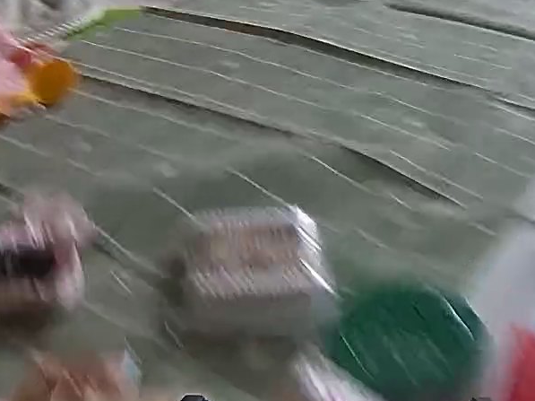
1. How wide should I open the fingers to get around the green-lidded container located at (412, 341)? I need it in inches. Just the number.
2.3
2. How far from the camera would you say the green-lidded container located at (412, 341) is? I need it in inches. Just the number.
9.9
